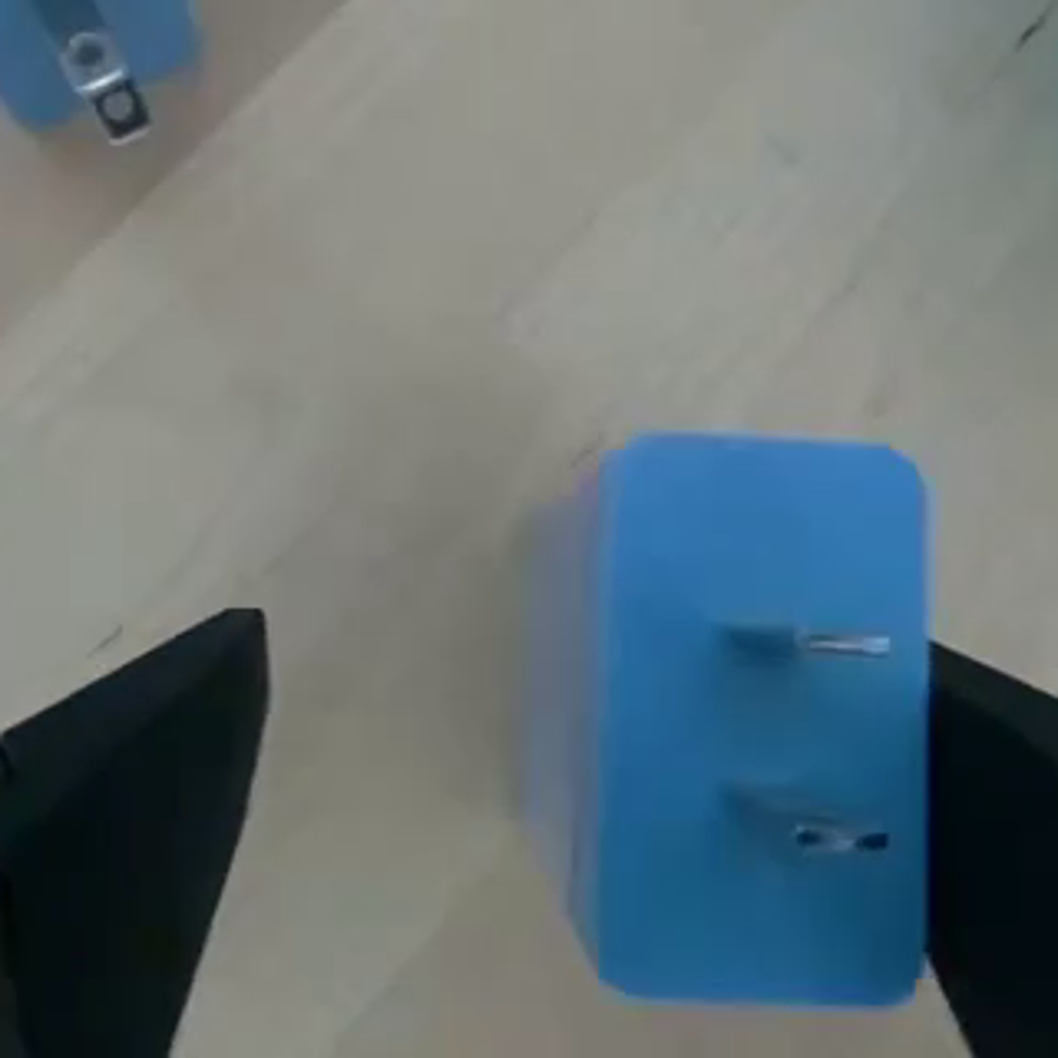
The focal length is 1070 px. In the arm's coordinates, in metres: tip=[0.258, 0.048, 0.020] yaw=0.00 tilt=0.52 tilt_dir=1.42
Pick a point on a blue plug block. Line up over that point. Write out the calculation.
Blue plug block: pixel (745, 719)
Where the gripper would land: (548, 660)
Gap right in the image ≈ 0.012 m
Gap up in the image ≈ -0.005 m
Image right, in the arm's axes = (cos(yaw), sin(yaw)) = (cos(0.00), sin(0.00)) = (1.000, 0.000)
Image up, in the arm's axes = (-sin(yaw), cos(yaw)) = (0.000, 1.000)
Move = gap right · image right + gap up · image up = 0.012 · (1.000, 0.000) + (-0.005) · (0.000, 1.000) = (0.012, -0.005) m
Goal = tip + move = (0.258, 0.048) + (0.012, -0.005) = (0.270, 0.043) m
Distance to move = √(0.012² + (-0.005)²) = 0.013 m
Lined up already (within 0.02 m)? 0.013 < 0.02, so yes
